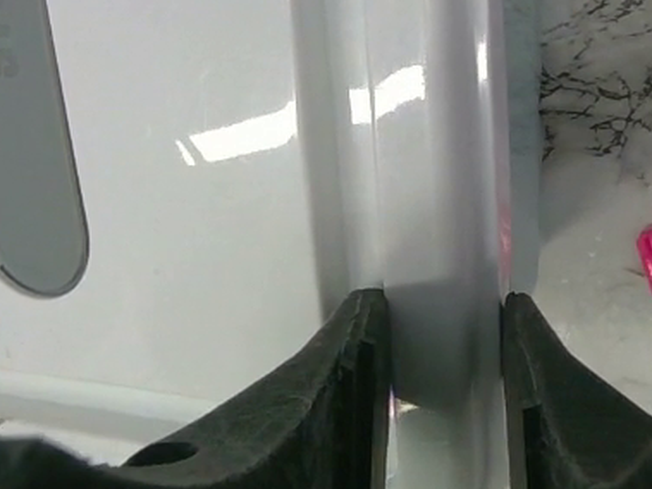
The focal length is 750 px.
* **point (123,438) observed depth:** 189 mm
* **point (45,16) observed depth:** 164 mm
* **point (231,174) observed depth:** 153 mm
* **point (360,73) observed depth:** 132 mm
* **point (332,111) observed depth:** 138 mm
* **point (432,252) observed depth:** 134 mm
